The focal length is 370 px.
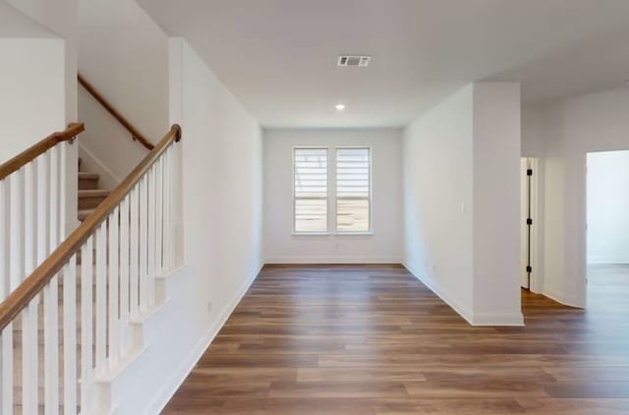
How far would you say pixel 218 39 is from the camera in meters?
2.86

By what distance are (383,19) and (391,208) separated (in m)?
5.10

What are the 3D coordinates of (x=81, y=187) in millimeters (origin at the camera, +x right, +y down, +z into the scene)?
(-2334, -197, 3748)

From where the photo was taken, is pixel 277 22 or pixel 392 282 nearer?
pixel 277 22

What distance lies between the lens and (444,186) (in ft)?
16.0

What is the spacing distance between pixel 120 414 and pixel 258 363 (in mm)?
1289

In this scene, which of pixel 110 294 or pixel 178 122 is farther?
pixel 178 122

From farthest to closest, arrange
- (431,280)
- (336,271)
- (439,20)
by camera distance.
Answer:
(336,271)
(431,280)
(439,20)

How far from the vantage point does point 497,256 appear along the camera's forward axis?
156 inches

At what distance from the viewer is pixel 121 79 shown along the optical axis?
422 cm

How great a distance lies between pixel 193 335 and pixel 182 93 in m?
1.90

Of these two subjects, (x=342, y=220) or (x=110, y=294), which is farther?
(x=342, y=220)

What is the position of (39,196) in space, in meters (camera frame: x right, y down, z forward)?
(-1.48, -0.06, 2.02)

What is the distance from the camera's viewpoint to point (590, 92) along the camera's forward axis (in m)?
4.48

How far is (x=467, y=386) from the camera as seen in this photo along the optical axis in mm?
2686

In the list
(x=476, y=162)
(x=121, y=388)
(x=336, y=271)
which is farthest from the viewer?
(x=336, y=271)

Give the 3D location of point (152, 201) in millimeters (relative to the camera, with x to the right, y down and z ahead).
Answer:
(-1041, -38, 2414)

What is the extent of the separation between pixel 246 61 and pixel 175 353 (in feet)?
8.07

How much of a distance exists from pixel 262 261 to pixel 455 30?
5.40 metres

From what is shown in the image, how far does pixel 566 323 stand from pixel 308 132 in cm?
510

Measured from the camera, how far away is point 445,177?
15.8 feet

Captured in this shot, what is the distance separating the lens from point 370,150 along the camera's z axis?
7340 millimetres

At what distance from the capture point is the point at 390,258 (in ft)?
24.1
